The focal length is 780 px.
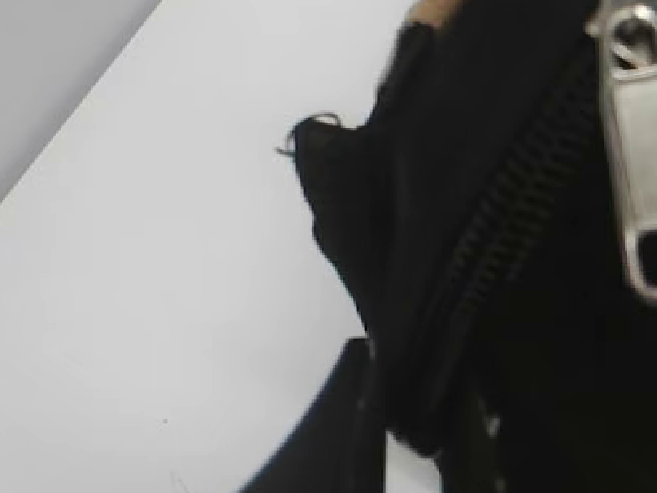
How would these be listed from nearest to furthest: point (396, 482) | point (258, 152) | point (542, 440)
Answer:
point (542, 440) < point (396, 482) < point (258, 152)

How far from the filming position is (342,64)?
1.209 ft

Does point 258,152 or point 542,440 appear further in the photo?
point 258,152

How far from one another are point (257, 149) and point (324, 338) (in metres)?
0.106

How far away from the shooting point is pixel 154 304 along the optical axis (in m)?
0.336

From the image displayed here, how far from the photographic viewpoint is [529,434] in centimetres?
8.9

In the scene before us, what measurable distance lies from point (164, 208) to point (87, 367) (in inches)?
2.99

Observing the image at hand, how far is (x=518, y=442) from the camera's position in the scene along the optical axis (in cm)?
8.7

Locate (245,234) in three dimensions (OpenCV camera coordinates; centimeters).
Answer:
(-3.5, -0.5, 34.0)

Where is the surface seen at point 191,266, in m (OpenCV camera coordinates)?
(-0.057, 0.008, 0.341)

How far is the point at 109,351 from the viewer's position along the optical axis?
0.333m

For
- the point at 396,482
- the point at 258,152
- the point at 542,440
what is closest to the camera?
the point at 542,440

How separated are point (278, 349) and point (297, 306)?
0.060ft

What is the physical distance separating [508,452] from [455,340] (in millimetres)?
15

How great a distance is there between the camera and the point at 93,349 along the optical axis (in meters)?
0.338

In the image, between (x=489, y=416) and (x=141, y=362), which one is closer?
(x=489, y=416)

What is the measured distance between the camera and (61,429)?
1.065 ft

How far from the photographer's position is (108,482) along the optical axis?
0.303m

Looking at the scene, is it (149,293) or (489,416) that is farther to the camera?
(149,293)

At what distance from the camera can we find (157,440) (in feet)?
0.991

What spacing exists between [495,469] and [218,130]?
31.6 cm

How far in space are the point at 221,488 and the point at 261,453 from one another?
0.72 inches

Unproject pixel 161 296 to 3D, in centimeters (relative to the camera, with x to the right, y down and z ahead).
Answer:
(-6.9, 2.0, 33.8)
